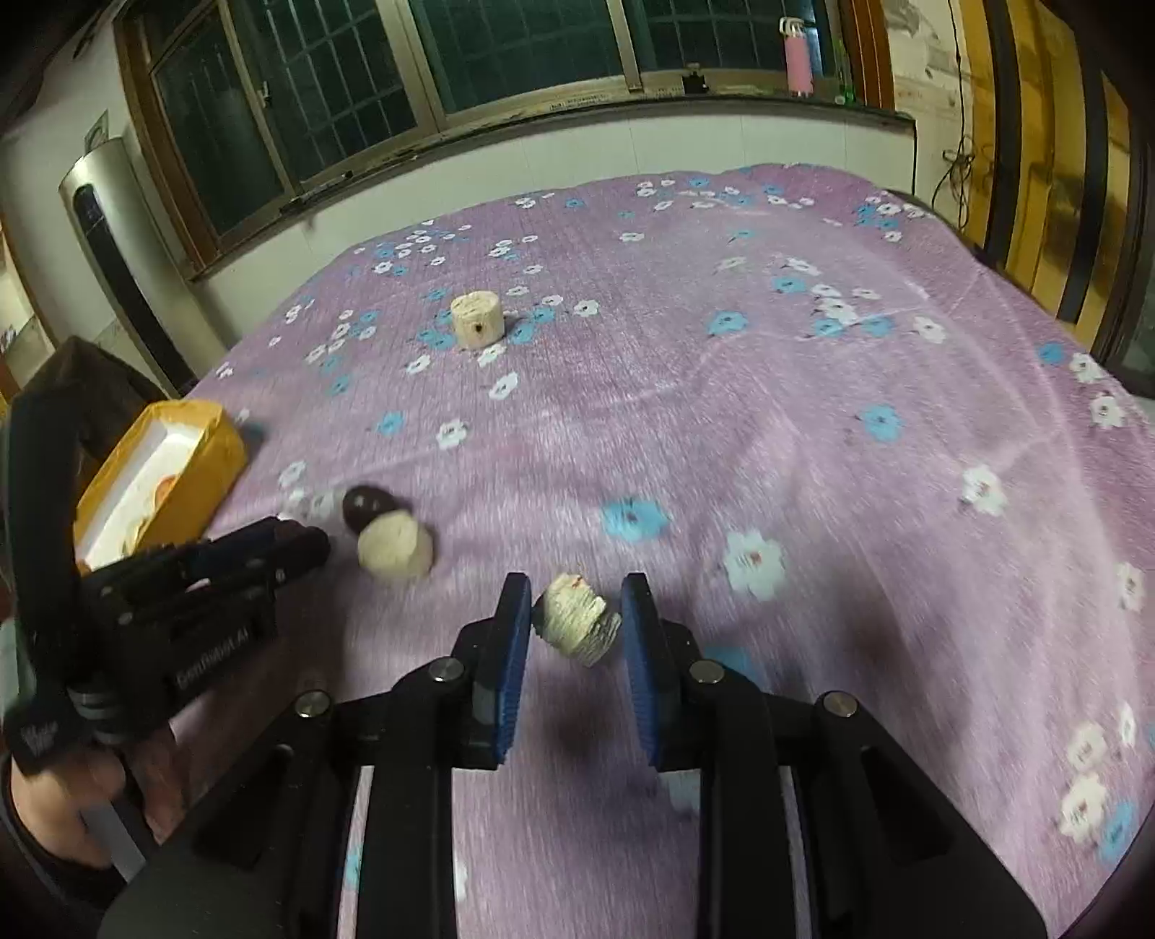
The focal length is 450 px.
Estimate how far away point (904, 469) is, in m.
0.14
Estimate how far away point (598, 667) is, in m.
0.13
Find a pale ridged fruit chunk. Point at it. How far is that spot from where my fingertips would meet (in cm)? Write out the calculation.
Where the fingertips would meet: pixel (575, 599), depth ~ 12.9 cm
Pale ridged fruit chunk: pixel (578, 622), depth ~ 11.7 cm
Forward = object depth - fingertip depth = 11.7 - 12.9 = -1.2 cm
Right of the fingertips ~ 0.1 cm
Down from the fingertips ~ 0.3 cm
Distance = sqrt(forward**2 + right**2 + down**2) = sqrt((-1.2)**2 + 0.1**2 + 0.3**2) = 1.2 cm
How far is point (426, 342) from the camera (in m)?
0.29
